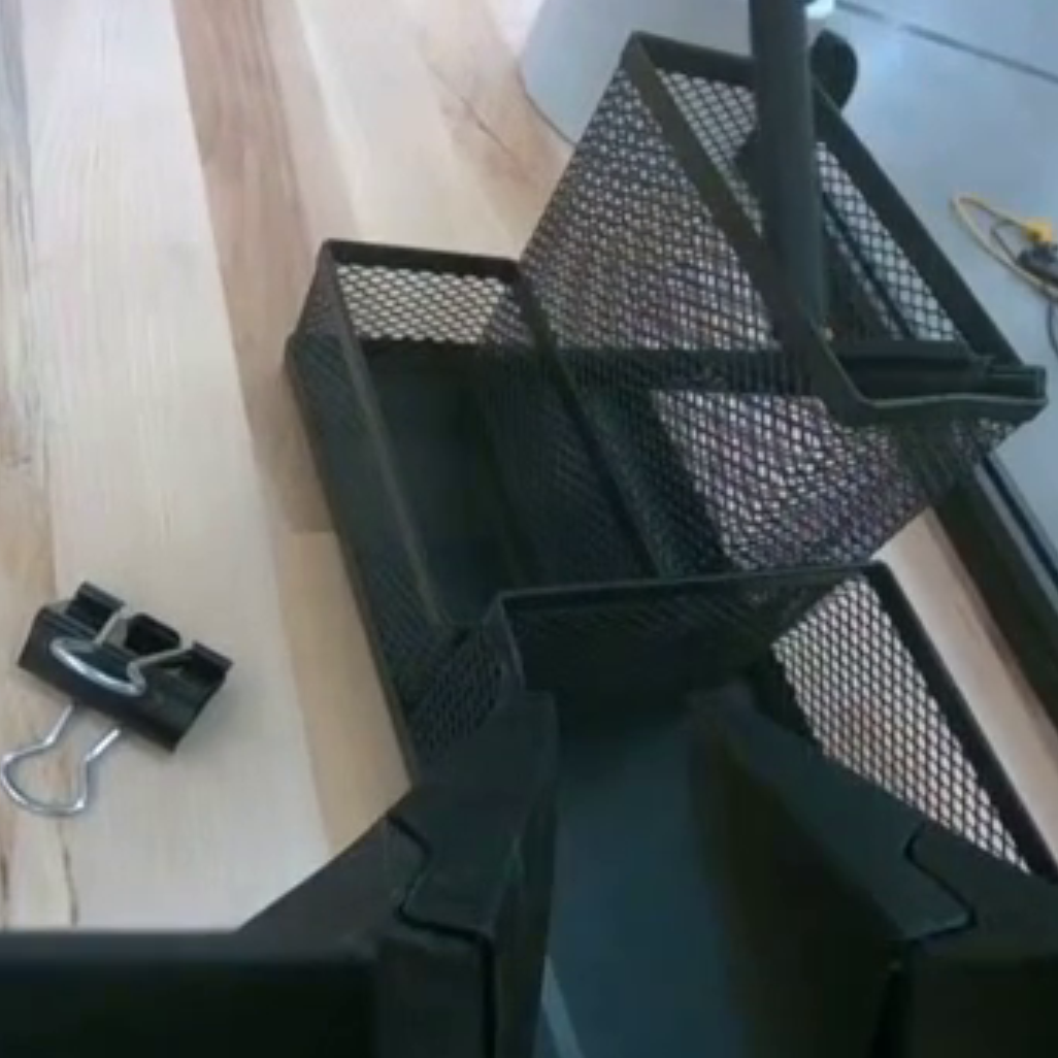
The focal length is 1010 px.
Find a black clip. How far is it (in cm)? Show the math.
Location: (109, 657)
Edge pixels: (38, 812), (146, 617)
Span in pixels = sqrt((146 - 38)^2 + (812 - 617)^2) = 223 px
Real span: about 3.9 cm
Distance from the camera = focal length * real span / span in pixels = 1010 * 3.9 / 223 = 17.7 cm
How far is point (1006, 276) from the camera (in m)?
2.572
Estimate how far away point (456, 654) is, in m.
0.181
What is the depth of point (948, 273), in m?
0.206
